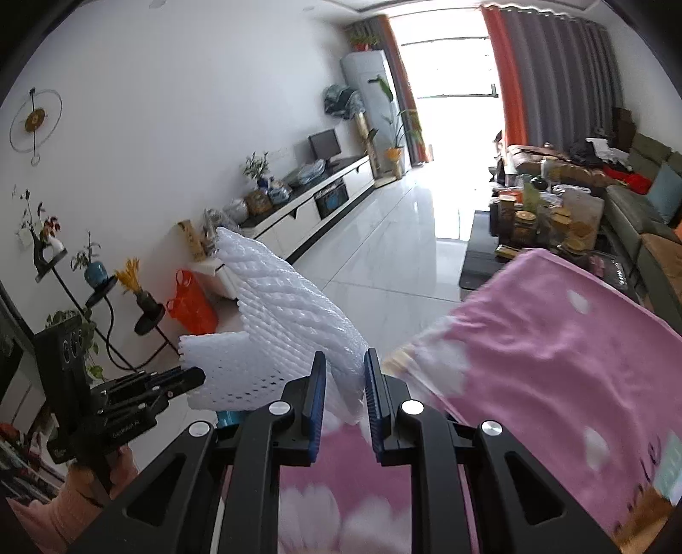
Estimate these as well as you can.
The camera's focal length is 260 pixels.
Check: the spot at 486,130 nearer than 5 feet to camera? Write 1 for yes and 0 for no. -> 0
Check: the spot at 313,157 nearer than 20 feet to camera? Write 1 for yes and 0 for no. -> 1
Check: the spot at 310,125 nearer than 10 feet to camera? Write 1 for yes and 0 for no. -> 1
Check: the spot at 510,391 nearer than 0.9 feet to camera? Write 1 for yes and 0 for no. -> 1
